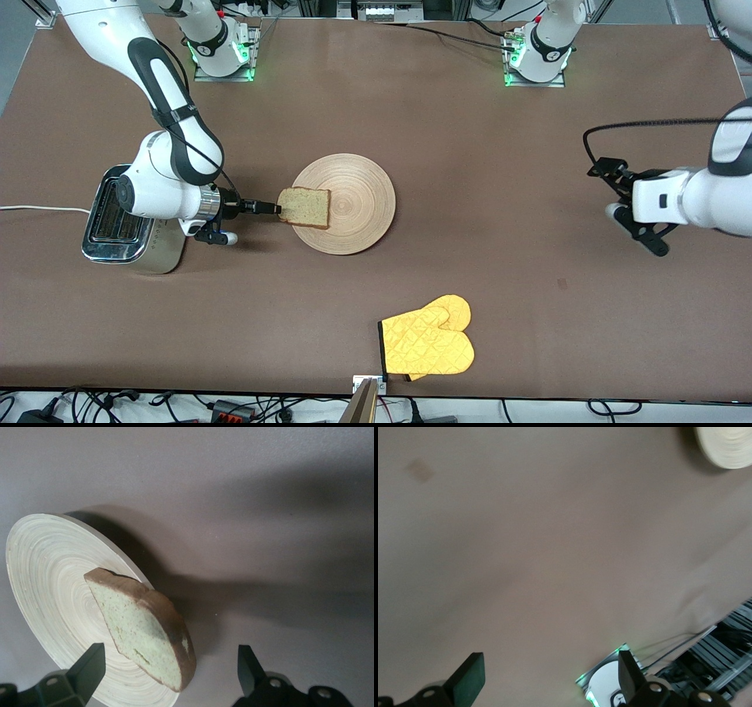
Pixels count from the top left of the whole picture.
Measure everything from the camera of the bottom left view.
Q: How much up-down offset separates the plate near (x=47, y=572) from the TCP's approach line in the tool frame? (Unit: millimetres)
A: up 34
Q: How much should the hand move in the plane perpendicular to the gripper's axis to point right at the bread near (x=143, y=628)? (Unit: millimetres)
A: left 29, up 1
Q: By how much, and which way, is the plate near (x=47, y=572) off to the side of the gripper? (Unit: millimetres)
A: left 189
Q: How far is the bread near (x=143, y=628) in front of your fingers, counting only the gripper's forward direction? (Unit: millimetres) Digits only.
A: 40
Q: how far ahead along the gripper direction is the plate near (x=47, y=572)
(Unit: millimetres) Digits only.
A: 164
